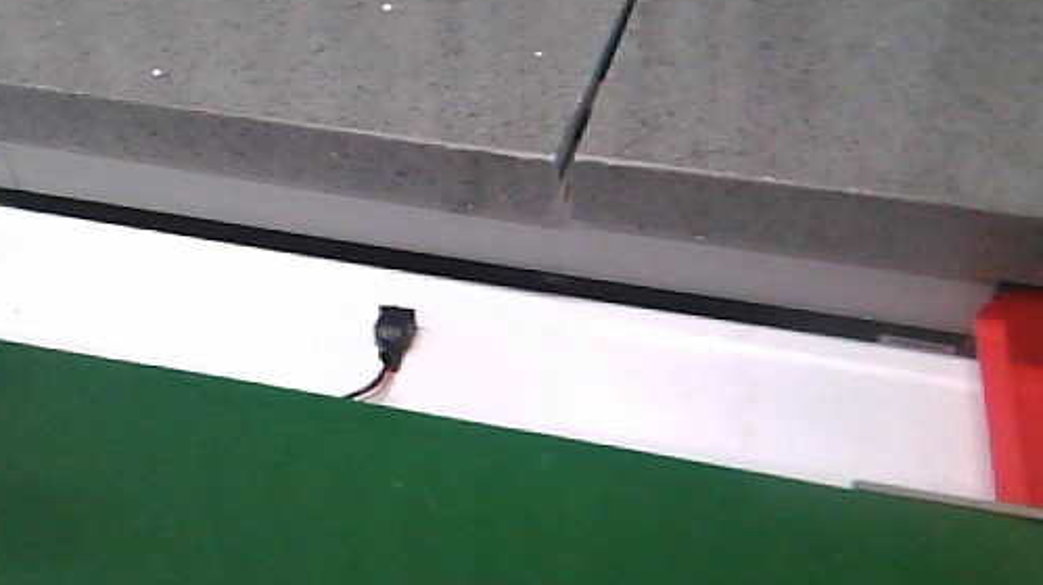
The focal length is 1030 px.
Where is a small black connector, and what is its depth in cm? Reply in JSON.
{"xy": [396, 324], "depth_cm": 55.8}
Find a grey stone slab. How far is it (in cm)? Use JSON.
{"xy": [866, 90], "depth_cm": 55.5}
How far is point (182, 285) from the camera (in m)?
0.613
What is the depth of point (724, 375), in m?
0.538
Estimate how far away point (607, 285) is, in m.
0.596
